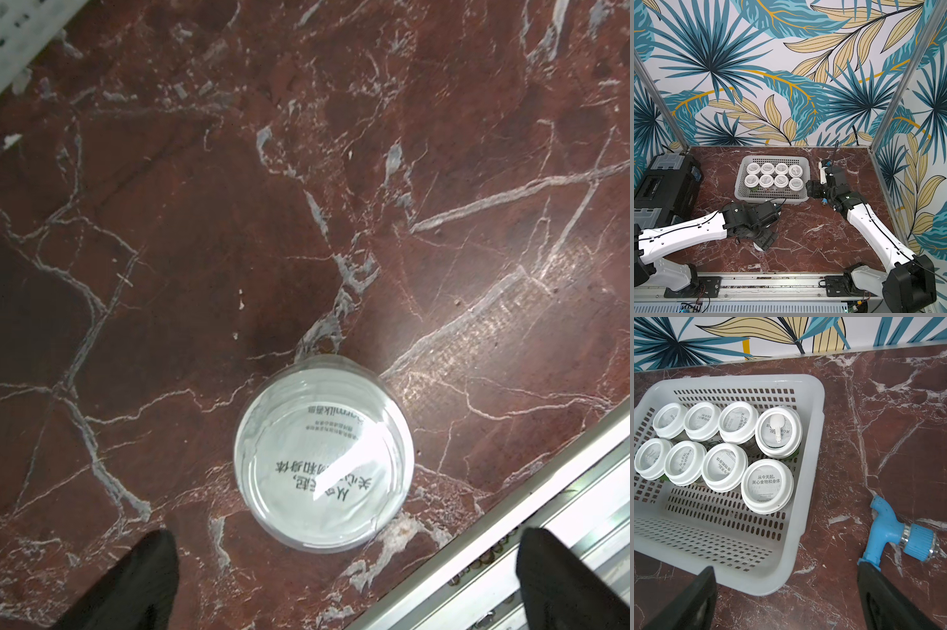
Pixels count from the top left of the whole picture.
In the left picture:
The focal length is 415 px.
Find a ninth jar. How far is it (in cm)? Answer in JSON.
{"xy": [326, 457], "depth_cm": 16.7}
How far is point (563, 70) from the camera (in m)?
0.20
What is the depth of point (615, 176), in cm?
20.4
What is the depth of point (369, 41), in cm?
19.4
